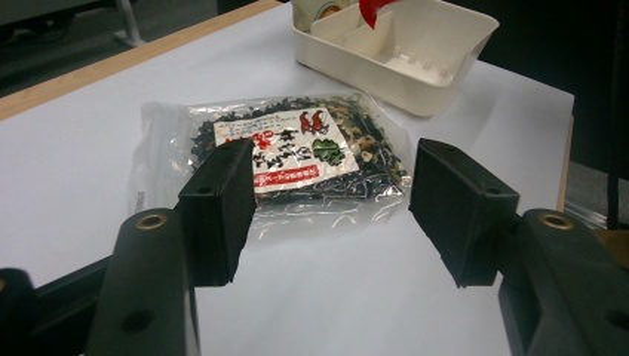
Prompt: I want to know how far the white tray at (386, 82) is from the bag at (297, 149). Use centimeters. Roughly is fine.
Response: 16 centimetres

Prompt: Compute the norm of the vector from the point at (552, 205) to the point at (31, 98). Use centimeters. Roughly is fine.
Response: 57 centimetres

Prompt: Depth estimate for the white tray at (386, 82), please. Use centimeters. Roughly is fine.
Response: 38 centimetres

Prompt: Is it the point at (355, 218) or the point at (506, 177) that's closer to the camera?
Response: the point at (355, 218)

